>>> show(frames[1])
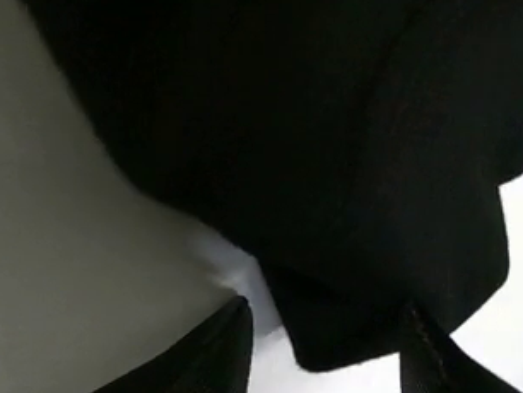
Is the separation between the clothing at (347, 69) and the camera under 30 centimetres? Yep
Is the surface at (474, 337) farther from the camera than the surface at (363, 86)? Yep
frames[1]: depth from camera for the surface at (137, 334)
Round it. 14 centimetres
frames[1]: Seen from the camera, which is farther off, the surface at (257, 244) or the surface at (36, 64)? The surface at (257, 244)
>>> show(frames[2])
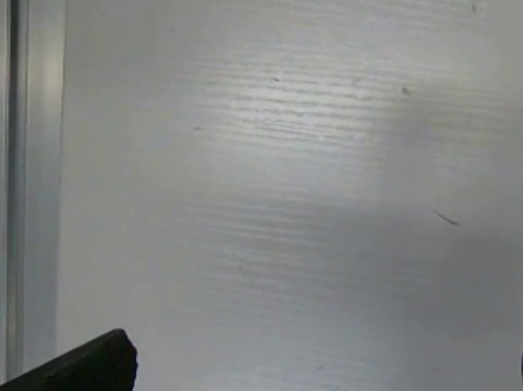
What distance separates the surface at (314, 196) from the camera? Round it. 30 centimetres
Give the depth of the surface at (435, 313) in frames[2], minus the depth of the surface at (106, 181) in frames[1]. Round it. 17 centimetres
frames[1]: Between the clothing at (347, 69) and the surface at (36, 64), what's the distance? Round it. 5 centimetres
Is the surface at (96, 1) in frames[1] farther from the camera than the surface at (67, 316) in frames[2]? Nope
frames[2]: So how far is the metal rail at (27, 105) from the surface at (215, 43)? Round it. 9 centimetres
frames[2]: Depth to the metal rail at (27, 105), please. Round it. 33 centimetres
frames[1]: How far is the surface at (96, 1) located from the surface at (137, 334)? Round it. 7 centimetres
